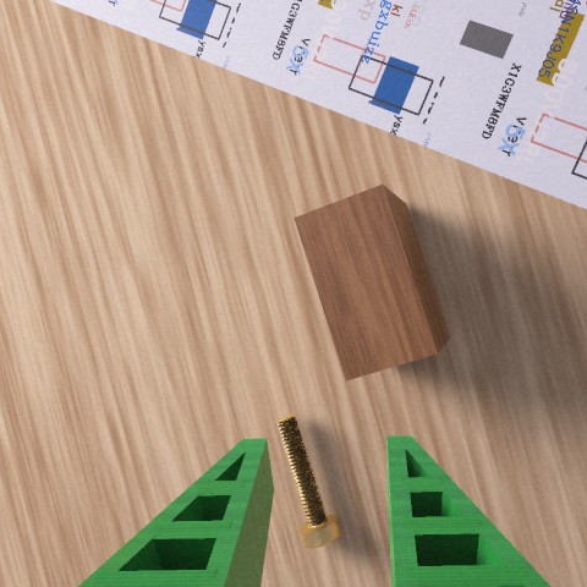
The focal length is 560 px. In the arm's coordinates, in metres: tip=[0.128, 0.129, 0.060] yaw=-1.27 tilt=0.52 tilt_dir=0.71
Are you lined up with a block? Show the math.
Block: at (372, 281)
Where the gripper would land: (402, 383)
Error right in the image ≈ -0.001 m
Error up in the image ≈ 0.039 m
Image right, in the arm's axes = (cos(yaw), sin(yaw)) = (cos(-1.27), sin(-1.27)) = (0.296, -0.955)
Image up, in the arm's axes = (-sin(yaw), cos(yaw)) = (0.955, 0.296)
Move = error right · image right + error up · image up = -0.001 · (0.296, -0.955) + 0.039 · (0.955, 0.296) = (0.037, 0.012) m
Target = tip + move = (0.128, 0.129) + (0.037, 0.012) = (0.165, 0.141) m
Length of the move = √(0.037² + 0.012²) = 0.039 m
Lined up (within 0.02 m)? 0.039 ≥ 0.02, so no
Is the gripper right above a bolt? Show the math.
Bolt: at (310, 493)
Where the gripper would land: (402, 383)
Error right in the image ≈ -0.035 m
Error up in the image ≈ -0.041 m
Image right, in the arm's axes = (cos(yaw), sin(yaw)) = (cos(-1.27), sin(-1.27)) = (0.296, -0.955)
Image up, in the arm's axes = (-sin(yaw), cos(yaw)) = (0.955, 0.296)
Move = error right · image right + error up · image up = -0.035 · (0.296, -0.955) + (-0.041) · (0.955, 0.296) = (-0.050, 0.021) m
Target = tip + move = (0.128, 0.129) + (-0.050, 0.021) = (0.078, 0.150) m
Length of the move = √((-0.050)² + 0.021²) = 0.054 m
Lined up (within 0.02 m)? 0.054 ≥ 0.02, so no
